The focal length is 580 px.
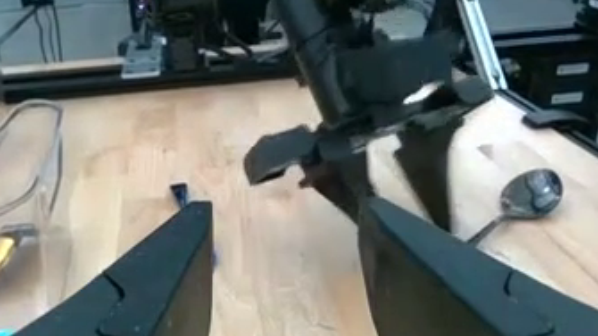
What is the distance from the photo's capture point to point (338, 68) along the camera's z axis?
15.18 inches

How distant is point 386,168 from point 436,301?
457 millimetres

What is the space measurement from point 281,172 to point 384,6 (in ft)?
0.417

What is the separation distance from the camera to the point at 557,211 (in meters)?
0.467

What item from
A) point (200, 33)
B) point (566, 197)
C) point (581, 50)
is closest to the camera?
point (566, 197)

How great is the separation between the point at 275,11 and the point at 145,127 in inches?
10.20

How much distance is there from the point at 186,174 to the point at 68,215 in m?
0.113

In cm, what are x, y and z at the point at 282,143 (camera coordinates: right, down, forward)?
(-1.1, -1.6, 36.9)

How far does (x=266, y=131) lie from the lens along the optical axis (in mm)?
609

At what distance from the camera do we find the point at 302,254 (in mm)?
420

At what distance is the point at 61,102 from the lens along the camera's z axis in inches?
27.55

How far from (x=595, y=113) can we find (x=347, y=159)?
2.038 feet

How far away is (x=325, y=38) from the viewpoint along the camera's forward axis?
0.396 m

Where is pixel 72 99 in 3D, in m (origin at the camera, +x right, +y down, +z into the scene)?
(-0.292, -0.088, 0.712)

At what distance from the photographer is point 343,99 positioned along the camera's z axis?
388 mm

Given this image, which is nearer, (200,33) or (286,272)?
(286,272)

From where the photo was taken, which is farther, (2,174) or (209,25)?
(209,25)

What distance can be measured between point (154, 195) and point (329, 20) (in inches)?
8.52

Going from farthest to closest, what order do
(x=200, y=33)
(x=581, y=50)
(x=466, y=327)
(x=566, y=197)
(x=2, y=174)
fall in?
(x=581, y=50) > (x=200, y=33) > (x=2, y=174) > (x=566, y=197) > (x=466, y=327)

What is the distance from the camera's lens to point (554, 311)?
0.068 m

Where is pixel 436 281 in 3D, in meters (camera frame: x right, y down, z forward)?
(0.017, 0.014, 0.077)

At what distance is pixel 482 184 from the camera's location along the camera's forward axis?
508 mm

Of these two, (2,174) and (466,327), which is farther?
(2,174)
